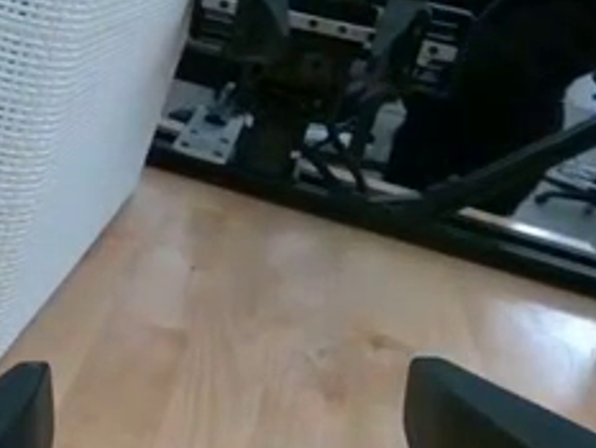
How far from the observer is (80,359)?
0.41 m

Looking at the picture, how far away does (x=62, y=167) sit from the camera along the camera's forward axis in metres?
0.37

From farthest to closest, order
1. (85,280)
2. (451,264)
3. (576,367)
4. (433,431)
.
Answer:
(451,264)
(576,367)
(85,280)
(433,431)

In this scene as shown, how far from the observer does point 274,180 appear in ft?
2.50

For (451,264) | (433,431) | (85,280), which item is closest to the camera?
(433,431)

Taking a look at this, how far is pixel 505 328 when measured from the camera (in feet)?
2.12

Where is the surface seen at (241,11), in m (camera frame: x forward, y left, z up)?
(0.552, 0.039, 0.140)

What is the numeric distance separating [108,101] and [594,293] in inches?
20.81

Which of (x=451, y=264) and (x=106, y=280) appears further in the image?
(x=451, y=264)

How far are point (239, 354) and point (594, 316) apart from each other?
0.38 m

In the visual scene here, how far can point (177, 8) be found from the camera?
49.2 centimetres

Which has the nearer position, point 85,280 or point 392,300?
point 85,280

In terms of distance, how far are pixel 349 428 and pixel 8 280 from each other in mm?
194

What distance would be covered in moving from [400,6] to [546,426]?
499 millimetres

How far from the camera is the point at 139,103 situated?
1.603ft

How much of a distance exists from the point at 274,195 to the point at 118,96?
0.34 meters

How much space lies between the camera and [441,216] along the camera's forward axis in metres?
0.78

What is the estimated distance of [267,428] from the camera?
1.357ft

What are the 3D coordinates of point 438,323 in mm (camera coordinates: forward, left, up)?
(616, -96, -72)

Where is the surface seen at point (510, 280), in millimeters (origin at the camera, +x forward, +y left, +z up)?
(749, -176, -49)

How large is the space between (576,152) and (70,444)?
1.773 ft

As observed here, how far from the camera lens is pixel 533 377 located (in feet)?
1.90
